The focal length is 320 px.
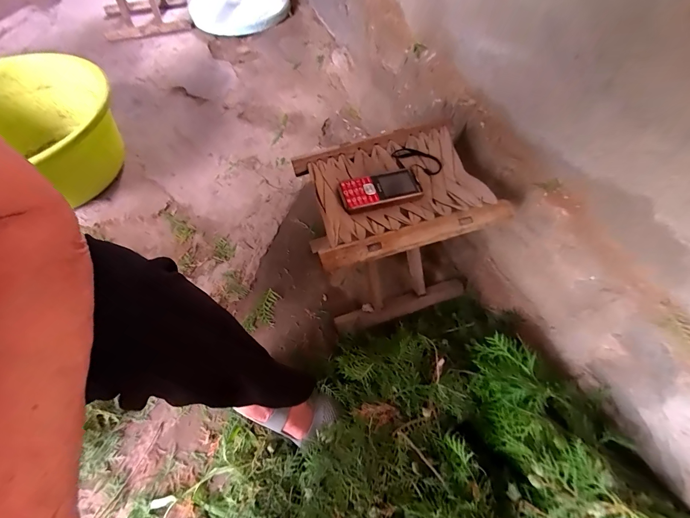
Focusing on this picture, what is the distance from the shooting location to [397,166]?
0.510m

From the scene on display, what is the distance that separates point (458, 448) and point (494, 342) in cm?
18.1

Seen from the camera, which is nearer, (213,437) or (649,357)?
(649,357)

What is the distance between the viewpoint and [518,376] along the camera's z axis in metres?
0.483

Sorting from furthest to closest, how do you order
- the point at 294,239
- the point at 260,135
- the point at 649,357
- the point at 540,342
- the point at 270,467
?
the point at 260,135, the point at 294,239, the point at 540,342, the point at 270,467, the point at 649,357

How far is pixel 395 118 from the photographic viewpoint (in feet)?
2.542

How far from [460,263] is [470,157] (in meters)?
0.227

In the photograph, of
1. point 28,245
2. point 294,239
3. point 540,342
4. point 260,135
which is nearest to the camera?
point 28,245

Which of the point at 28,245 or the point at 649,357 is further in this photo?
the point at 649,357

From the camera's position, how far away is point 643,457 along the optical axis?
447mm

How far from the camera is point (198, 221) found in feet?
2.606

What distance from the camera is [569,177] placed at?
1.566 feet

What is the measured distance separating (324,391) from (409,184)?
374 mm

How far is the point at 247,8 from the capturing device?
4.094 feet

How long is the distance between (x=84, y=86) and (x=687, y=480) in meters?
1.380

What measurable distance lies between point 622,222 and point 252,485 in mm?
655

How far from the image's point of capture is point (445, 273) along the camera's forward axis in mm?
706

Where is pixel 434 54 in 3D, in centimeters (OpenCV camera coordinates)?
(18.6, -42.7, 66.0)

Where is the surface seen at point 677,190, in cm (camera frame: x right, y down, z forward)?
(38.6, -8.0, 36.7)

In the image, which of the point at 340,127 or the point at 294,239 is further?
the point at 340,127

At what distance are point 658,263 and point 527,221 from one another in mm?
167

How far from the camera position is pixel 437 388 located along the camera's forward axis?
0.471 m

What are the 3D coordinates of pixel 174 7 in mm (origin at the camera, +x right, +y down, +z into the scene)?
(-654, -965, 1214)
